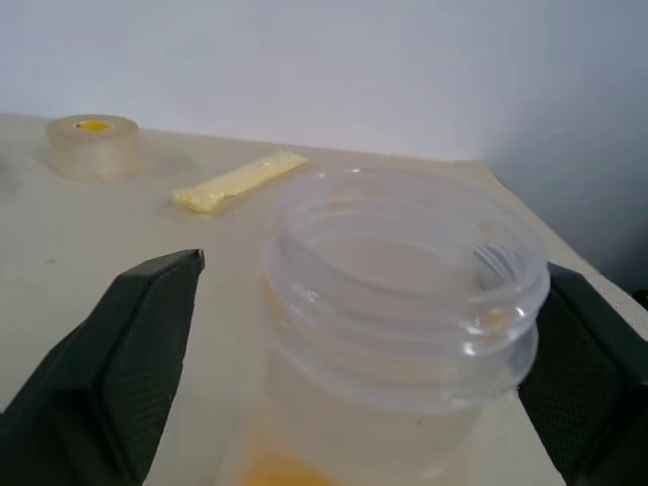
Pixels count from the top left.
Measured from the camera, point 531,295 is 8 centimeters away.
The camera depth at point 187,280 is 9 centimeters.
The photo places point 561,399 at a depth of 7 centimeters.
